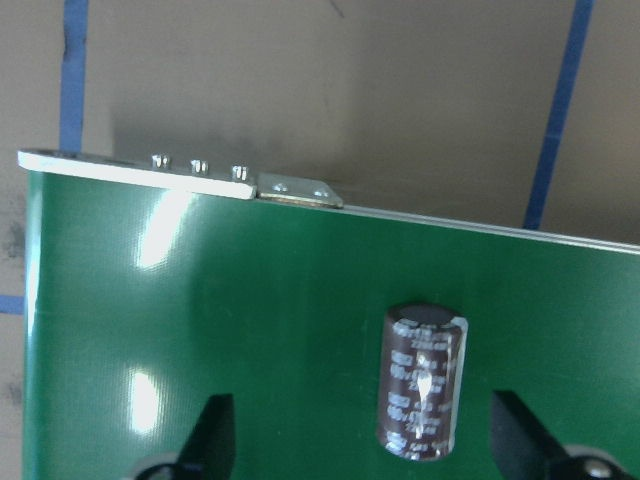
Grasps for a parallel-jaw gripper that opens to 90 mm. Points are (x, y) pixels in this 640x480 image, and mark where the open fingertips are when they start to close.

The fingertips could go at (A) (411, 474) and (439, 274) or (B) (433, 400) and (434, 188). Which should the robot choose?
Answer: A

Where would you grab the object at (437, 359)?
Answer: [[418, 277], [423, 471]]

